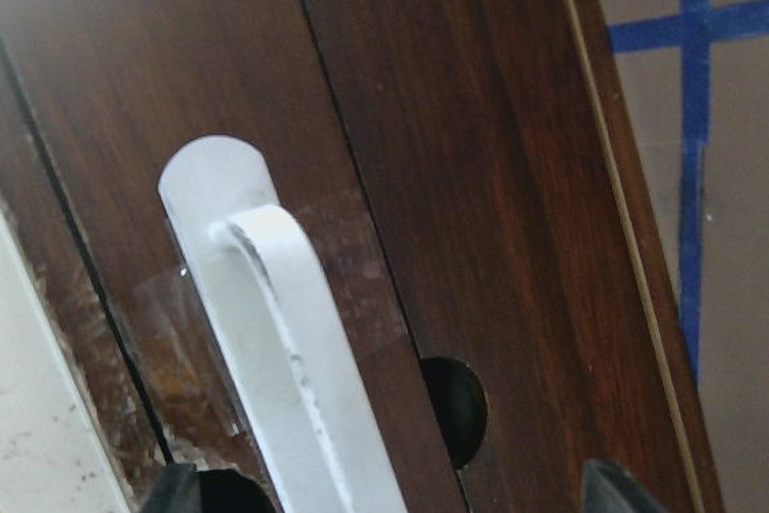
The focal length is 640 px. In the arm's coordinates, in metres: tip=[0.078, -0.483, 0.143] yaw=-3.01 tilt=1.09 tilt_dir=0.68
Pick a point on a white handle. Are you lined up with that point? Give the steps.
White handle: at (248, 254)
Spot straight below the gripper: (389, 465)
Gap right in the image ≈ -0.034 m
Gap up in the image ≈ 0.051 m
Image right, in the arm's axes = (cos(yaw), sin(yaw)) = (cos(-3.01), sin(-3.01)) = (-0.991, -0.131)
Image up, in the arm's axes = (-sin(yaw), cos(yaw)) = (0.131, -0.991)
Move = gap right × image right + gap up × image up = -0.034 × (-0.991, -0.131) + 0.051 × (0.131, -0.991) = (0.040, -0.046) m
New position = tip + move = (0.078, -0.483) + (0.040, -0.046) = (0.118, -0.529) m
Distance to move = √(0.040² + (-0.046)²) = 0.061 m
Lined up (within 0.02 m)? 0.061 ≥ 0.02, so no
